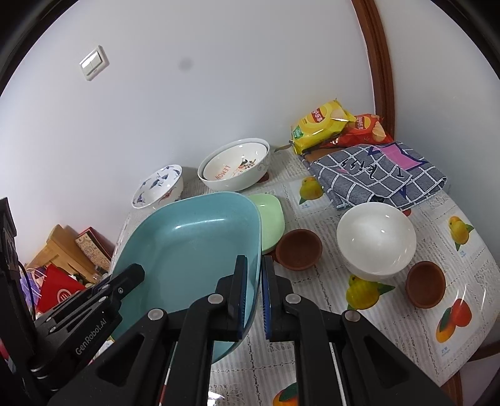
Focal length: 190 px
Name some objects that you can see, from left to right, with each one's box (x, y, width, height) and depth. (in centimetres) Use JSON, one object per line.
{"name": "white bowl", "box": [132, 165, 51, 44], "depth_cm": 56.8}
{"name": "white bowl", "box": [198, 138, 72, 53], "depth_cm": 42.2}
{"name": "white bowl", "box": [203, 142, 65, 39], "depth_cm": 54.8}
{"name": "light green plate", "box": [248, 194, 37, 60], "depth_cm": 38.9}
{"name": "small brown clay bowl", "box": [276, 229, 46, 42], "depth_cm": 30.1}
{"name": "yellow chip bag", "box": [291, 100, 65, 54], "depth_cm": 41.2}
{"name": "folded checkered cloth", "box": [303, 142, 144, 68], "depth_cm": 31.7}
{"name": "red chip bag", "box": [321, 114, 72, 34], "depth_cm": 39.7}
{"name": "white bowl", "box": [337, 202, 79, 79], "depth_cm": 26.8}

